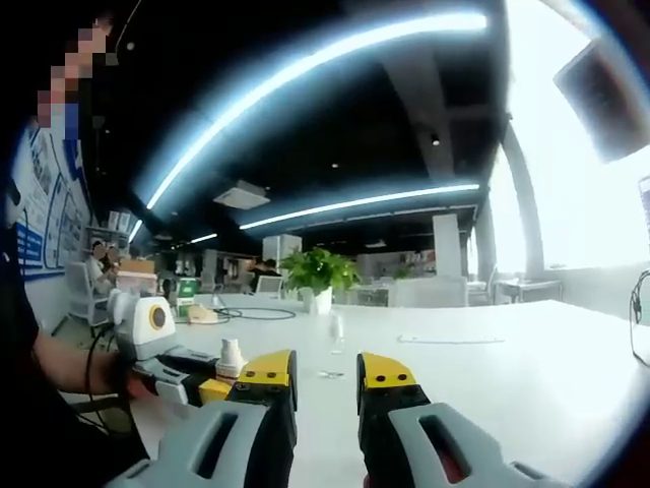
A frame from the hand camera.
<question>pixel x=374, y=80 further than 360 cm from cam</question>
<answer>no</answer>
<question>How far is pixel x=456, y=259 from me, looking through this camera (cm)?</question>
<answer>457.5 cm</answer>
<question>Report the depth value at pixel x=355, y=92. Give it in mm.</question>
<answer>1825 mm</answer>
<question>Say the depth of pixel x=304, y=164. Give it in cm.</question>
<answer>312.7 cm</answer>
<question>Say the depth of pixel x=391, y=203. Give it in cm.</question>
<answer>451.9 cm</answer>
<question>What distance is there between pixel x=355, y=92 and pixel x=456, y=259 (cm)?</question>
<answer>427.8 cm</answer>
